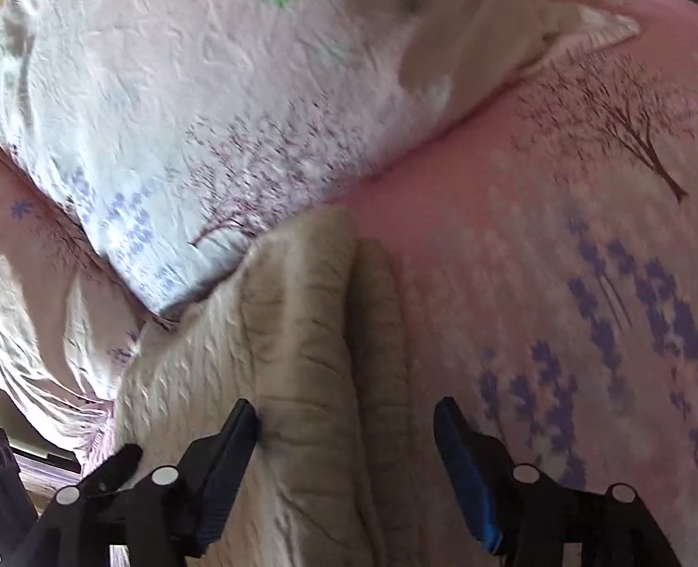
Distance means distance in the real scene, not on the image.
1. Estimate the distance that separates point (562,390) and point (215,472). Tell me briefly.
About 4.5in, straight-line.
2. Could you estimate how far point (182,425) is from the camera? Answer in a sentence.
I'd say 6.4in.
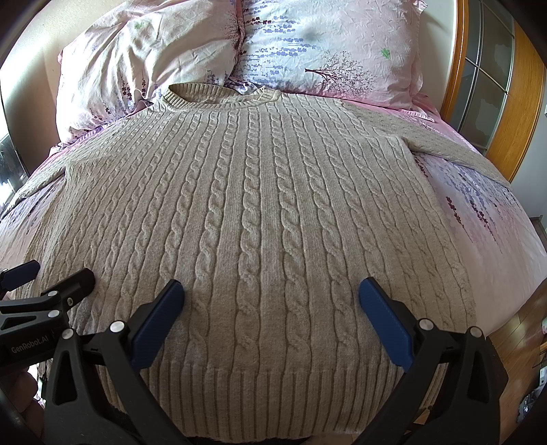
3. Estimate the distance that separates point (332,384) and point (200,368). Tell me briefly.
About 2.5in, straight-line.
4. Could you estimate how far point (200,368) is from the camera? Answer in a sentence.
I'd say 3.2in.
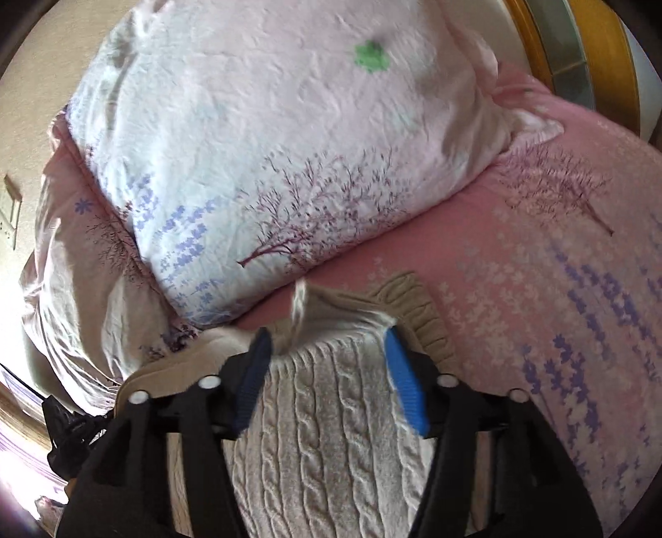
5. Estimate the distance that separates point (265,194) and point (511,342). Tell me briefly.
About 7.0in, straight-line.
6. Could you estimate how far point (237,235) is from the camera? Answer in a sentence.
I'd say 7.2in.
